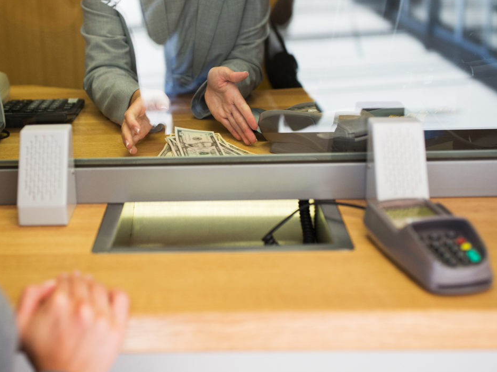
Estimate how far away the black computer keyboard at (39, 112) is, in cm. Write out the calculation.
Endpoints: (4, 110), (83, 107)
True size ≈ 14.4 cm
Size in the image = √((83 - 4)² + (110 - 107)²) = 79 px
Focal length ≈ 600 px
Distance = focal length × true size / size in the image = 600 × 14.4 / 79 = 109.4 cm
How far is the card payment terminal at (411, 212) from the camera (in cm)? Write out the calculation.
Endpoints: (369, 118), (462, 295)
True size ≈ 28.2 cm
Size in the image = √((462 - 369)² + (295 - 118)²) = 200 px
Distance = focal length × true size / size in the image = 600 × 28.2 / 200 = 84.6 cm
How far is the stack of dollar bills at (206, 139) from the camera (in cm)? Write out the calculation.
Endpoints: (159, 153), (253, 154)
True size ≈ 16.9 cm
Size in the image = √((253 - 159)² + (154 - 153)²) = 94 px
Distance = focal length × true size / size in the image = 600 × 16.9 / 94 = 107.9 cm
